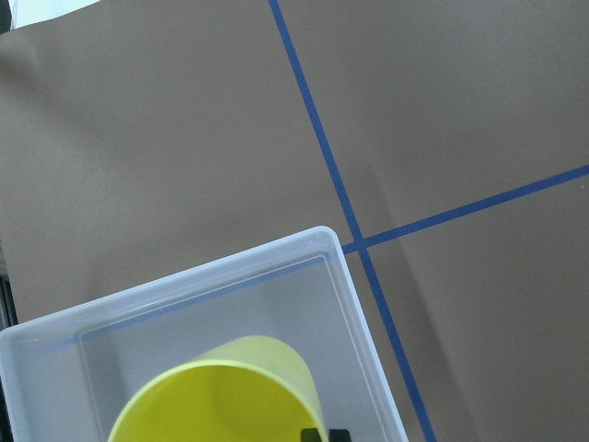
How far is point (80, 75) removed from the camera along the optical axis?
526 millimetres

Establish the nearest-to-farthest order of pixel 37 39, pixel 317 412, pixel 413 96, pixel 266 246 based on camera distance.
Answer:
pixel 317 412 → pixel 266 246 → pixel 413 96 → pixel 37 39

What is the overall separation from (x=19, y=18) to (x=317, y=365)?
575 mm

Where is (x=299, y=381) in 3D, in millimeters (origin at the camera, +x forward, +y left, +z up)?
(196, -2, -72)

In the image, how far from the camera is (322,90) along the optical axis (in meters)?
0.495

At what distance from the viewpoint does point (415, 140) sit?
0.476 meters

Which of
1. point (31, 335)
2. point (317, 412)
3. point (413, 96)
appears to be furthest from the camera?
point (413, 96)

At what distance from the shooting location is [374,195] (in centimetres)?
47.1

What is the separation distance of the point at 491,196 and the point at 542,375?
188 millimetres

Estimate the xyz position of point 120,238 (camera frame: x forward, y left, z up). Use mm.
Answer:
(490, 200, -18)

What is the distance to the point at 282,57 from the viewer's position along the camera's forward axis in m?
0.506

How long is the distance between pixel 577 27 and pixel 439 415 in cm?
45.3

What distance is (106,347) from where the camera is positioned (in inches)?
18.62

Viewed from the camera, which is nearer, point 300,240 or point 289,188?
point 300,240

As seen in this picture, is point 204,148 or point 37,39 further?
point 37,39

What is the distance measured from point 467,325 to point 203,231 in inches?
11.79

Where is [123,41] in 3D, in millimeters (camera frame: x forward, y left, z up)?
(528, 211, 224)

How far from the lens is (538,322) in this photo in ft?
1.432

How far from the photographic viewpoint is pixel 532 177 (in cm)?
45.9

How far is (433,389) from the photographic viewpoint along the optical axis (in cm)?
43.6

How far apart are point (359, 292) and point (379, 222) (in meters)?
0.079
